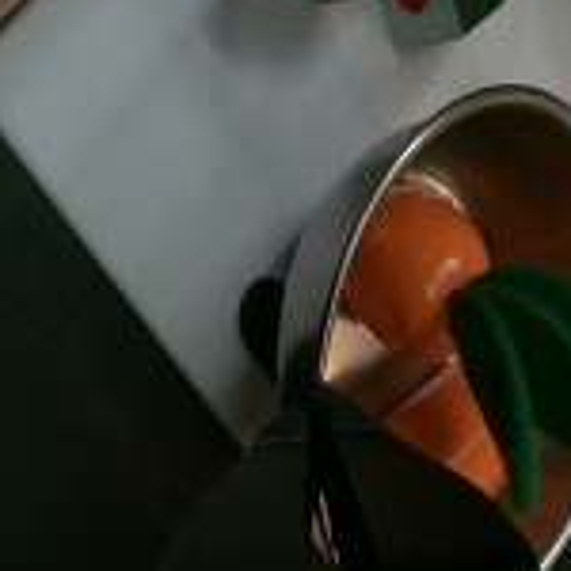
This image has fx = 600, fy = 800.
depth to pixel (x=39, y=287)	20.2 centimeters
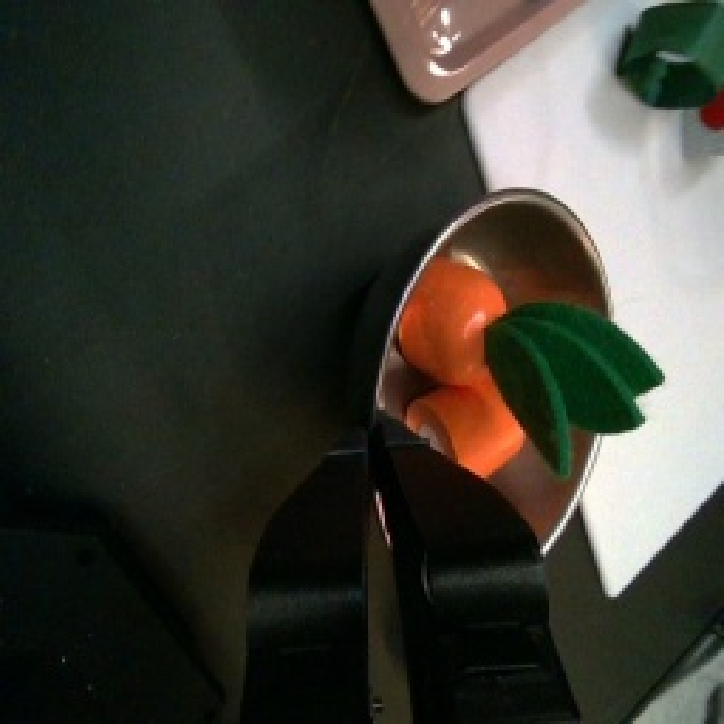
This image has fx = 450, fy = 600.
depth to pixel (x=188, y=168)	19.1 centimeters
